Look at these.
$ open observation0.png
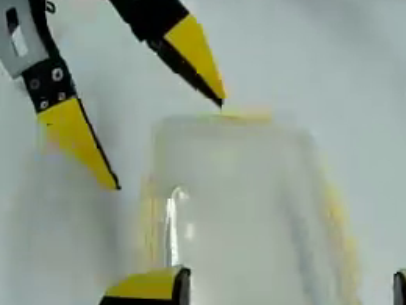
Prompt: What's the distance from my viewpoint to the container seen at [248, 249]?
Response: approx. 0.245 meters

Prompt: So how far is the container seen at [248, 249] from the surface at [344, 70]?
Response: approx. 0.302 meters

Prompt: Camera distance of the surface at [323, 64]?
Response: approx. 0.425 meters

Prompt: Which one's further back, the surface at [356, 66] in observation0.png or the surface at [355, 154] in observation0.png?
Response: the surface at [356, 66] in observation0.png

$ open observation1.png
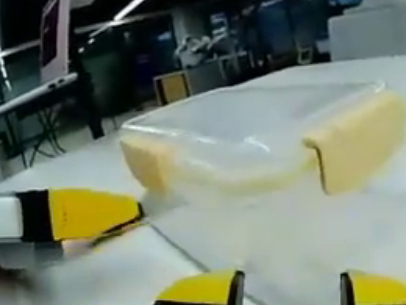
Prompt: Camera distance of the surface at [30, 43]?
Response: approx. 5.359 meters

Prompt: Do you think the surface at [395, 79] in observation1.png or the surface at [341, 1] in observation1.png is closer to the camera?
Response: the surface at [395, 79] in observation1.png

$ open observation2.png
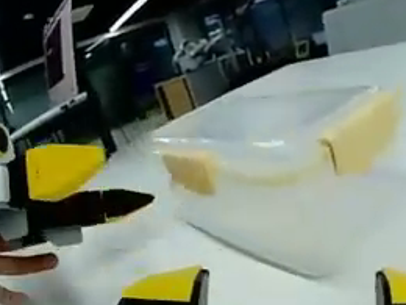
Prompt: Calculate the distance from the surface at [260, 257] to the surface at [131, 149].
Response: approx. 0.565 meters

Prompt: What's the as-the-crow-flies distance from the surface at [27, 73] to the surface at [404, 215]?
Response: approx. 6.490 meters

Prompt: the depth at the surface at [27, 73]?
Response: approx. 5.459 meters

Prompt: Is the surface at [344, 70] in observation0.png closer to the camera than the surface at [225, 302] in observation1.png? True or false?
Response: false

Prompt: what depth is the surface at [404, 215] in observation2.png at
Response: approx. 0.173 meters

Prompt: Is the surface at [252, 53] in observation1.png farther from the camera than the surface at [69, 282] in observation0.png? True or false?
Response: true

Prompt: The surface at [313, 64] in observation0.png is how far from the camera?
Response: approx. 0.422 meters

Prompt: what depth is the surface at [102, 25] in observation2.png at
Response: approx. 5.591 meters

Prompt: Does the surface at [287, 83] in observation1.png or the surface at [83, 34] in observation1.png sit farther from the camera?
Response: the surface at [83, 34] in observation1.png

